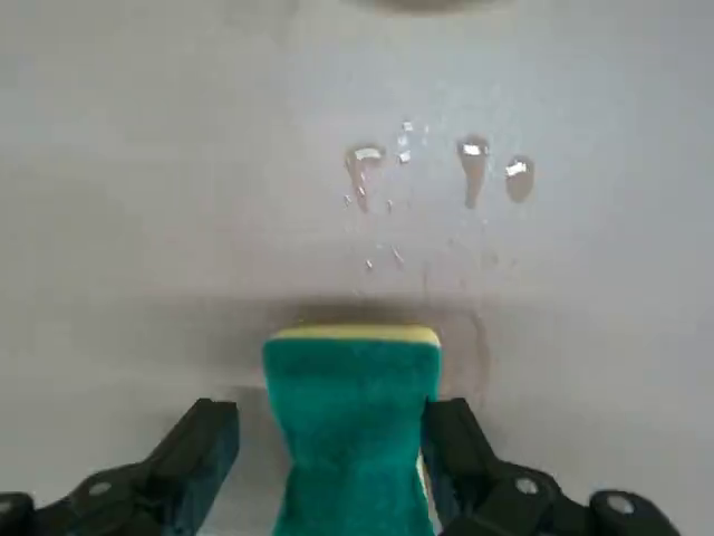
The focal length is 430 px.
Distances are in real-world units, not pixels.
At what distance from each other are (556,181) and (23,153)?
9.20 inches

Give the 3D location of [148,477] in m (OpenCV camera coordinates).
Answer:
(-0.047, 0.045, 0.095)

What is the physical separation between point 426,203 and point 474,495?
115mm

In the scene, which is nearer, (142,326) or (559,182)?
(559,182)

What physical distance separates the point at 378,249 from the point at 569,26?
11.7cm

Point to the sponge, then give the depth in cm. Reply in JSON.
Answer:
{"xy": [351, 385], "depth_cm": 15.5}

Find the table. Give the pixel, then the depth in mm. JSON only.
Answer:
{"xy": [614, 245], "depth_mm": 176}

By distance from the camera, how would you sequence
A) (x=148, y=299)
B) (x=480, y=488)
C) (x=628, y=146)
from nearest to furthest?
(x=480, y=488) → (x=628, y=146) → (x=148, y=299)

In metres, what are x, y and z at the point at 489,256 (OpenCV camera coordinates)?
(0.054, -0.007, 0.181)

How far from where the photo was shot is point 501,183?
178 mm

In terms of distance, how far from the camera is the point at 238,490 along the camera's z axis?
201mm

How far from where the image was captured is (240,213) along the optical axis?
188 mm

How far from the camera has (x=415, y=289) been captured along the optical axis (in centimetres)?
18.5

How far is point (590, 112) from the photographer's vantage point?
17.2 cm

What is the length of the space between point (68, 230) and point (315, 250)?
4.51 inches

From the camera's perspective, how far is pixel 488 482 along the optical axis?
97mm

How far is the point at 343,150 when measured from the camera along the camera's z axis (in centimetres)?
18.2

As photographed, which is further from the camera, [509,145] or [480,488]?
[509,145]

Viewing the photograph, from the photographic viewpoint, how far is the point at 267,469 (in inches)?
7.80
